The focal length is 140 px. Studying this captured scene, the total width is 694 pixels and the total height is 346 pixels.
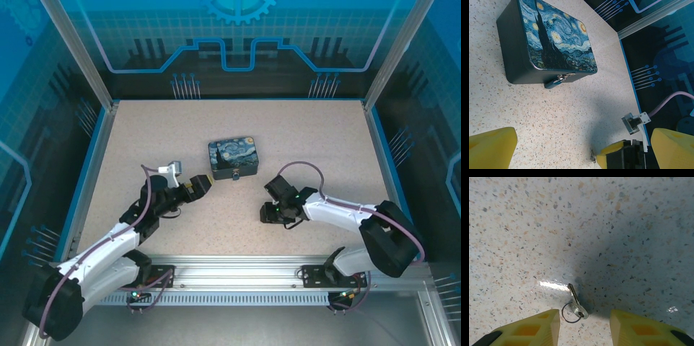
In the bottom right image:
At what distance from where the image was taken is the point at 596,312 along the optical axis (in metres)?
0.10

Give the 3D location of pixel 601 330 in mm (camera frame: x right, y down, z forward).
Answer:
(15, 52, 105)

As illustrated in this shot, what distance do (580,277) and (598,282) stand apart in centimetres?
1.3

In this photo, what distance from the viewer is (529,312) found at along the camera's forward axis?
0.405ft

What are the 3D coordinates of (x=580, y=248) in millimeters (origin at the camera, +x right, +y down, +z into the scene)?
(0, -8, 96)

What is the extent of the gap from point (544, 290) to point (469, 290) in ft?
0.29

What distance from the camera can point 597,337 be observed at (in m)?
0.11

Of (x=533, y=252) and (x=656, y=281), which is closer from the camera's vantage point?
(x=656, y=281)

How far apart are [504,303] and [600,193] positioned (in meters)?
0.12

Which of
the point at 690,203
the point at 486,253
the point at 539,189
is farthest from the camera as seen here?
the point at 486,253

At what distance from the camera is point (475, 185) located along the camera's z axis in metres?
0.11

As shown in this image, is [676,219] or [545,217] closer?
[676,219]

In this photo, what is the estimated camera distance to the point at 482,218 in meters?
0.12

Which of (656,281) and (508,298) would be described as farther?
(508,298)

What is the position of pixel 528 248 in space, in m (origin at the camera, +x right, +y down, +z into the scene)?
(-0.040, -0.010, 0.109)

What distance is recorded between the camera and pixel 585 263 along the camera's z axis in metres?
0.10

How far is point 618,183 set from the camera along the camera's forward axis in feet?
0.26

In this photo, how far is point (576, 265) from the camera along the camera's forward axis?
0.10 metres

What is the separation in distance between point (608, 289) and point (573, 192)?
0.218 feet

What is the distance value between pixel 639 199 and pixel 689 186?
2.3cm

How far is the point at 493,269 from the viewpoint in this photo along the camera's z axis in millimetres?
125

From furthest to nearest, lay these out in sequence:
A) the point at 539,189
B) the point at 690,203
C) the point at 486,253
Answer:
the point at 486,253 > the point at 539,189 > the point at 690,203

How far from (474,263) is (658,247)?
6.01 inches
